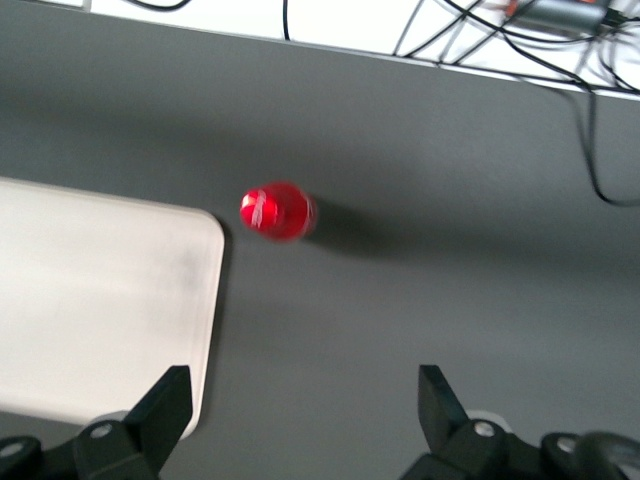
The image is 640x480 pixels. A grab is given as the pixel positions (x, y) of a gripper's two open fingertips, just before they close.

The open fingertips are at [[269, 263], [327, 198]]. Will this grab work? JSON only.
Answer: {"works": false, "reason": "slips"}

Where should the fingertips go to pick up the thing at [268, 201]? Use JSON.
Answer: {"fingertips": [[256, 241], [299, 187]]}

